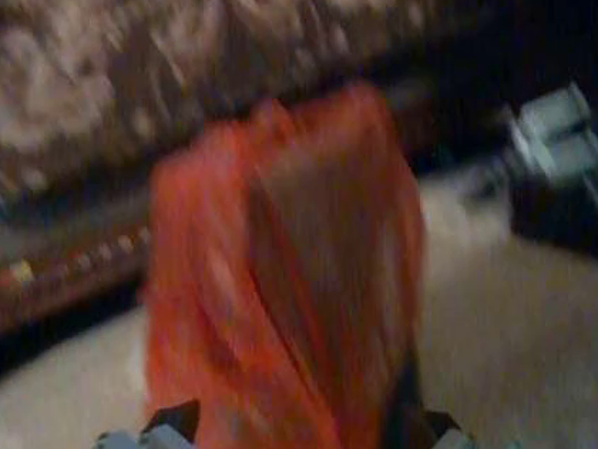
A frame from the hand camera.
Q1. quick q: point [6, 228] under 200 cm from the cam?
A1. Yes

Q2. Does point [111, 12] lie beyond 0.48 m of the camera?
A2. Yes

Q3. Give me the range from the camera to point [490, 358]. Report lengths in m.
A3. 0.569 m

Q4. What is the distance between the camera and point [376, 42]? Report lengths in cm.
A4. 95.9 cm

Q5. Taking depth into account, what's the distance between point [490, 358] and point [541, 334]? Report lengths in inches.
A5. 2.9 in

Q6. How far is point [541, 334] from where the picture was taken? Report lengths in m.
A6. 0.584 m

